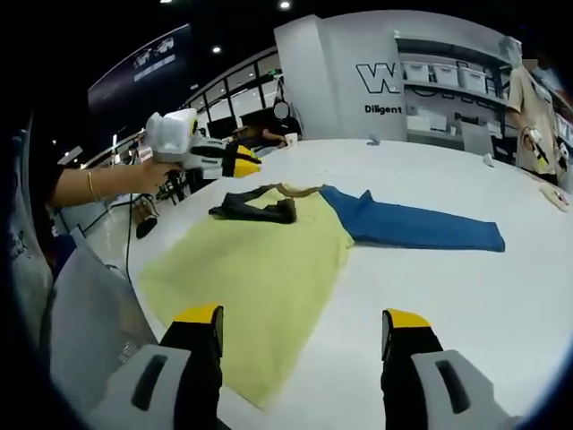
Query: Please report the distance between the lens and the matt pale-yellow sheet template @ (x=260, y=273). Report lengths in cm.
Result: 26.6 cm.
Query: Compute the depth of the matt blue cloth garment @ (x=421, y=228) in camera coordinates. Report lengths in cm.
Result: 27.4 cm.
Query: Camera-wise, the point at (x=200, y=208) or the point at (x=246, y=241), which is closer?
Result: The point at (x=246, y=241).
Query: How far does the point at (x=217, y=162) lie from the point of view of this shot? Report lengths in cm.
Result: 28.1 cm.
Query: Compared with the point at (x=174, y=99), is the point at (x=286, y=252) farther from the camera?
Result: No.
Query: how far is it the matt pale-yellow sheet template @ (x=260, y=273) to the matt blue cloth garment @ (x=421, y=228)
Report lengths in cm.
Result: 27.3 cm.
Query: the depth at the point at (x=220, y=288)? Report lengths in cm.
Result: 25.4 cm.
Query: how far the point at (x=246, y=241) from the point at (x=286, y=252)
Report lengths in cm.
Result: 8.7 cm.
